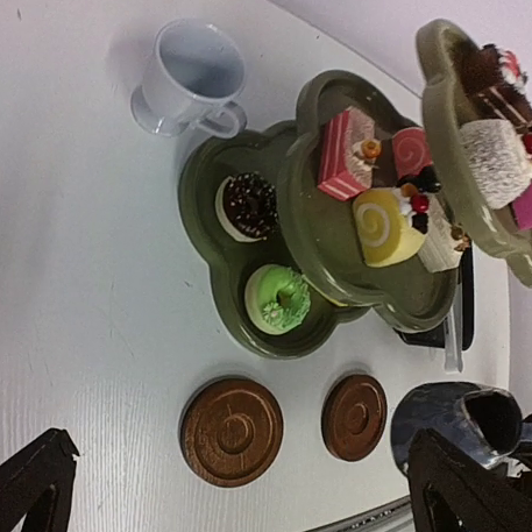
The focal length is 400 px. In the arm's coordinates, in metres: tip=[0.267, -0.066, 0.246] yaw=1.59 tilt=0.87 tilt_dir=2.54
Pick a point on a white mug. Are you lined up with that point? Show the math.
White mug: pixel (193, 76)
Spot straight below the gripper: (72, 375)
Offset right in the picture ≈ 0.069 m
Offset up in the picture ≈ 0.267 m
Picture right, in the arm's axes = (cos(yaw), sin(yaw)) = (cos(1.59), sin(1.59)) = (-0.019, 1.000)
Picture up, in the arm's axes = (-sin(yaw), cos(yaw)) = (-1.000, -0.019)
Move = offset right × picture right + offset up × picture up = 0.069 × (-0.019, 1.000) + 0.267 × (-1.000, -0.019) = (-0.268, 0.064) m
New position = tip + move = (0.267, -0.066) + (-0.268, 0.064) = (-0.001, -0.002) m
Length of the move = √((-0.268)² + 0.064²) = 0.276 m
Lined up (within 0.02 m)? 0.276 ≥ 0.02, so no
